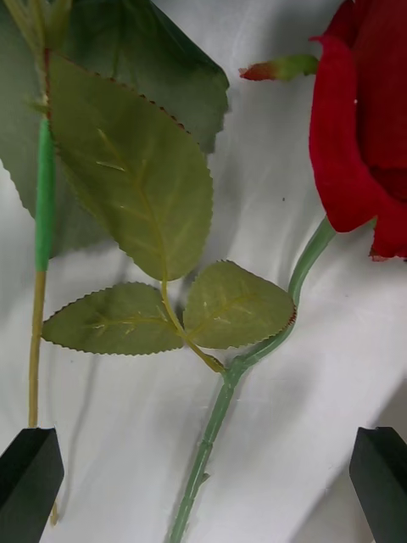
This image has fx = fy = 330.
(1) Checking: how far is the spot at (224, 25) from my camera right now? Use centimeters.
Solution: 10.7 cm, roughly.
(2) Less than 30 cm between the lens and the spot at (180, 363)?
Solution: Yep
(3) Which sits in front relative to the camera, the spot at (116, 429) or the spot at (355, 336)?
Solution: The spot at (355, 336), by the look of it.
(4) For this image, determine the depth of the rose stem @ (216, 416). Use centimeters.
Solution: Maybe 14.7 cm.
